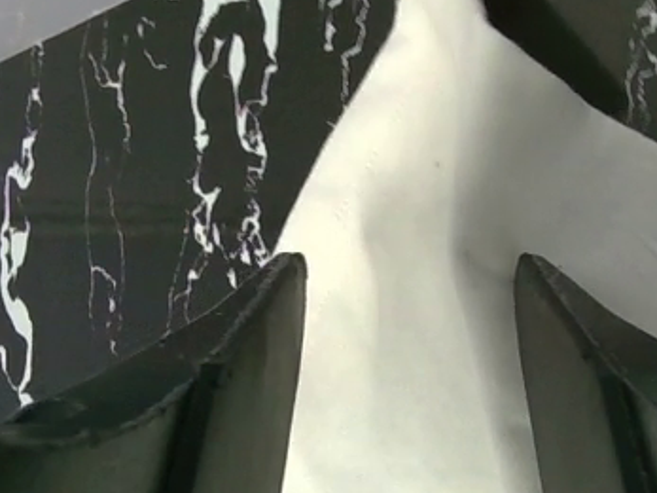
Q: what is distance of the surface at (x=296, y=287) to the camera
A rough figure will do.
A: 14 cm.
Q: what is distance of the surface at (x=80, y=245) to the camera
A rough figure will do.
A: 27 cm.
Q: what is distance of the surface at (x=491, y=272) to the camera
A rough figure will do.
A: 15 cm.
